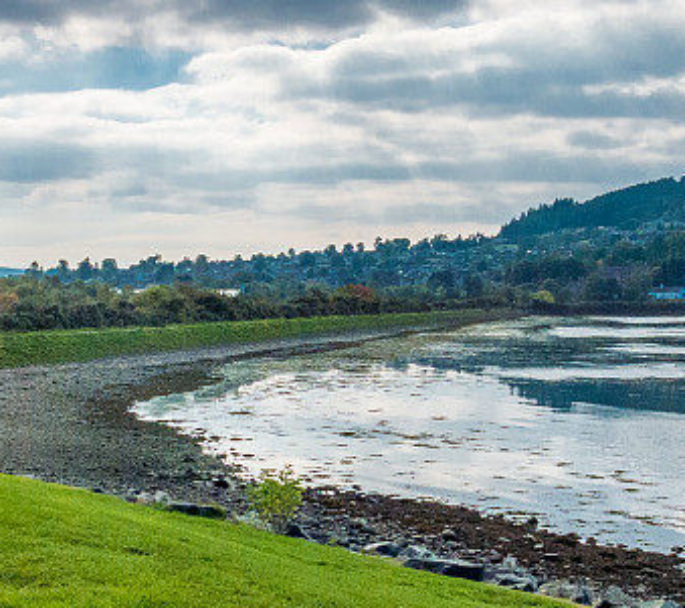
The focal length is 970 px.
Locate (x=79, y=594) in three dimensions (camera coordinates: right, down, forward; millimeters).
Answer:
(-2585, 2881, 9418)

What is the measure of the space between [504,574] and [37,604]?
12.0 m

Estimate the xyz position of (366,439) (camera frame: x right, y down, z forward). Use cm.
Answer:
(101, 579, 4073)

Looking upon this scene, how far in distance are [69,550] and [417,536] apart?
1413 cm

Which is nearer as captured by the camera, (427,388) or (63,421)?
(63,421)

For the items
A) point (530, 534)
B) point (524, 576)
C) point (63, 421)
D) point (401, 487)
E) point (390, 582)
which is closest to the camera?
point (390, 582)

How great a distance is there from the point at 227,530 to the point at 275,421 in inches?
1202

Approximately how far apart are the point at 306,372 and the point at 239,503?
158ft

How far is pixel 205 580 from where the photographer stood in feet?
34.5

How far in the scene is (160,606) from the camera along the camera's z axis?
9.27 metres

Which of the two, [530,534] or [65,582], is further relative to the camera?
[530,534]

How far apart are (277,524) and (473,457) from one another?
1601 cm

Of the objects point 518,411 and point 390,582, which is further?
point 518,411

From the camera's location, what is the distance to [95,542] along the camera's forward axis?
466 inches

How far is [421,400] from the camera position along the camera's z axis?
2170 inches

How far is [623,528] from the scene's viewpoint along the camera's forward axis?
2572cm

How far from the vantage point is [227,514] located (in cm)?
2345

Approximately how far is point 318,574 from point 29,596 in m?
4.62

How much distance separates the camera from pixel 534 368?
3006 inches

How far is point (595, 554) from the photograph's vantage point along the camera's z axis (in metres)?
22.6

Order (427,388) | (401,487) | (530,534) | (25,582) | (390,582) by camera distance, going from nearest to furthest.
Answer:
(25,582) → (390,582) → (530,534) → (401,487) → (427,388)

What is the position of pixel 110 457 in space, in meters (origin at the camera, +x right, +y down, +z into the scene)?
(-8.41, 5.63, 34.93)

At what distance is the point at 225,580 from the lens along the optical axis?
10.7 m
